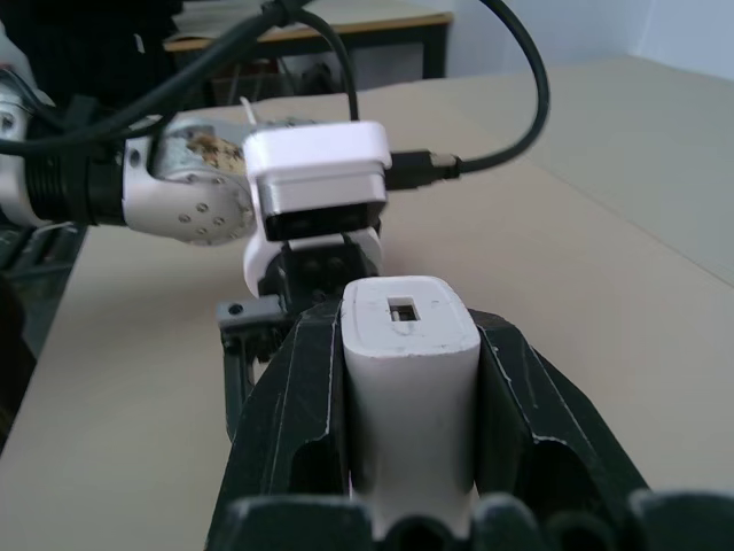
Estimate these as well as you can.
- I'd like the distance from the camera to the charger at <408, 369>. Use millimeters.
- Estimated at 68 mm.
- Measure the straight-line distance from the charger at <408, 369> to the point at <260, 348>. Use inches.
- 5.0 in or so.
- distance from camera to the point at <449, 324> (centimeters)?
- I'd estimate 7.4 cm.
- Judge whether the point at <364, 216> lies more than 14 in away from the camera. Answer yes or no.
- no
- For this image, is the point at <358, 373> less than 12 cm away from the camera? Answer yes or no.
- yes
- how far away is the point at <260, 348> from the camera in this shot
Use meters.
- It's 0.184 m away.
